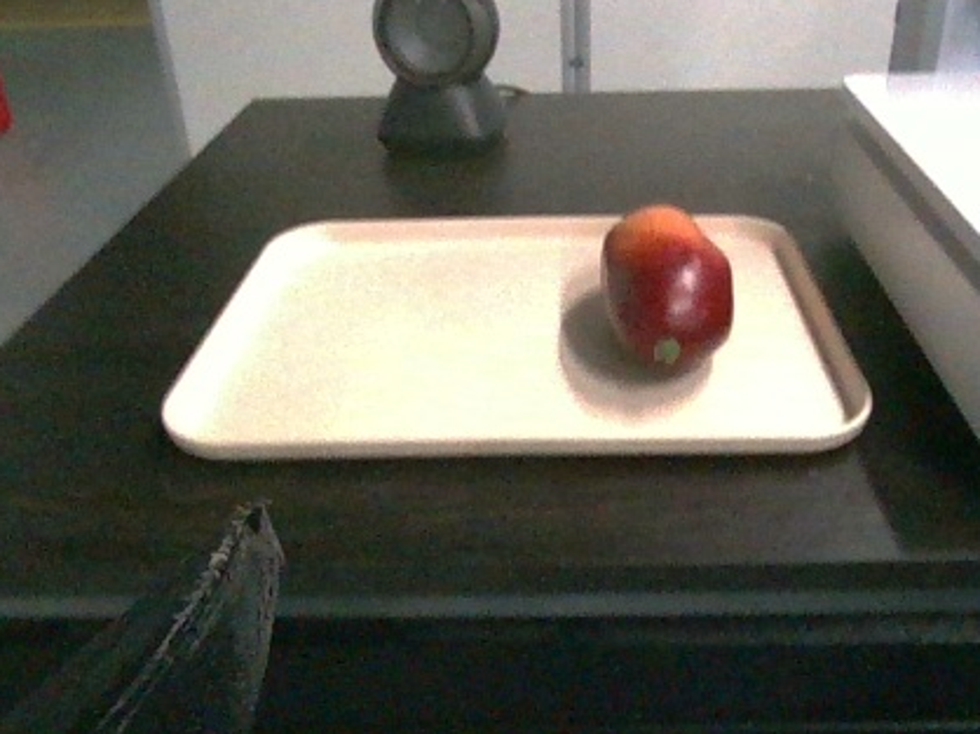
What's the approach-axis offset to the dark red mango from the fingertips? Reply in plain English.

Roughly 11.4 inches.

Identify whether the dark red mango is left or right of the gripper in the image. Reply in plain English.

Right, judging by the image.

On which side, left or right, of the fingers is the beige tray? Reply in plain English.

That's left.

